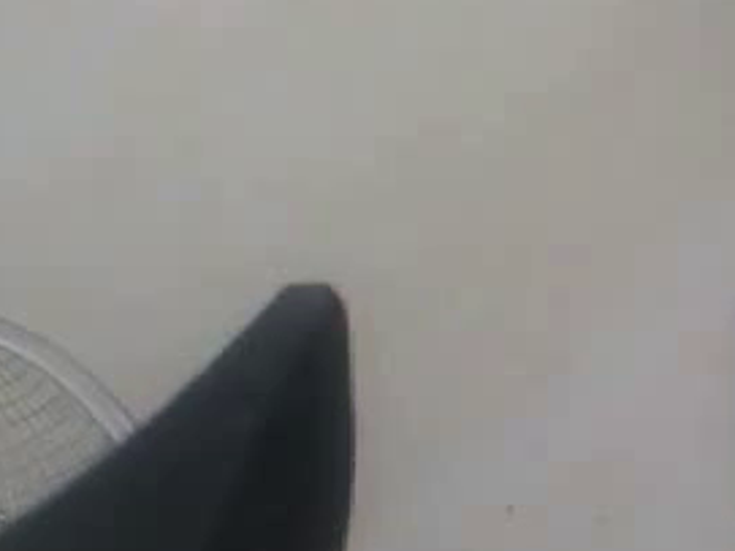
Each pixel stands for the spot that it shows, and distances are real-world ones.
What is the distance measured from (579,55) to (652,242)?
65mm

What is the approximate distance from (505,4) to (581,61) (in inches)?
1.27

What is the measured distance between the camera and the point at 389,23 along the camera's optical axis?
427 millimetres

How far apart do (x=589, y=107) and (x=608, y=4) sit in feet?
0.117

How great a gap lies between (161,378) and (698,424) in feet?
0.519

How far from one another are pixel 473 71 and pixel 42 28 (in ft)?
0.479

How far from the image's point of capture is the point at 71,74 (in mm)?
448

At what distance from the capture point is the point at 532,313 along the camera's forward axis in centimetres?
39.4

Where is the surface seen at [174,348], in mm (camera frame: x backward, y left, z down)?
(-416, 56, 21)

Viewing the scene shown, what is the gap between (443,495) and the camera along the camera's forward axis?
38.8 cm

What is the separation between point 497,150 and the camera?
0.408 metres

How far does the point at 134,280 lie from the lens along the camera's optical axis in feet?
1.393

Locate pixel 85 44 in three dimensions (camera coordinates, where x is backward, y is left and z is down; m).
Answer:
(-0.449, 0.092, -0.076)

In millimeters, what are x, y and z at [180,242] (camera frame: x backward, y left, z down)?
(-424, 57, -11)

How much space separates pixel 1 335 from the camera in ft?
1.183

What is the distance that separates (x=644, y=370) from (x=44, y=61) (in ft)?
0.720

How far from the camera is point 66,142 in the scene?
0.442 m

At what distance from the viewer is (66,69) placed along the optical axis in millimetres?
449
